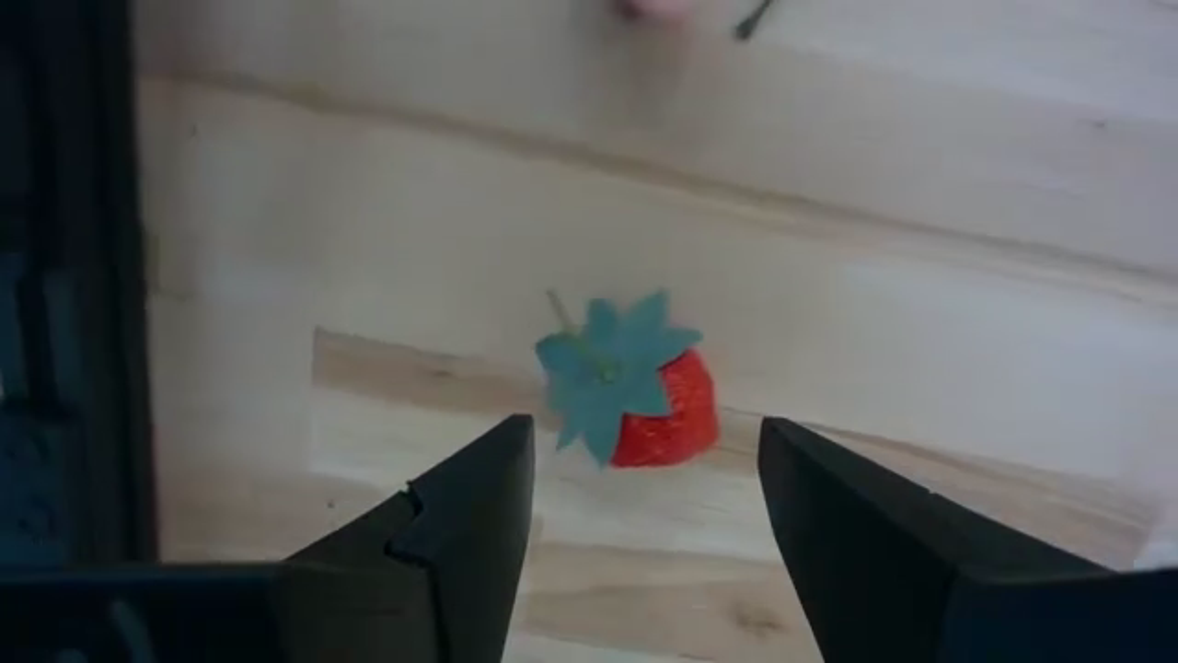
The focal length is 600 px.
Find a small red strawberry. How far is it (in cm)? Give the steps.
Position in the image: (643, 398)
Endpoints: (547, 379), (711, 379)
Apparent size = 711 - 547 = 164 px
Real size: about 4.4 cm
Distance = focal length * real size / apparent size = 600 * 4.4 / 164 = 16.1 cm
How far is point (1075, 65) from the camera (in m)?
0.13
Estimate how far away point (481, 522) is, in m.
0.07
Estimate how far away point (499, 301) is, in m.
0.15
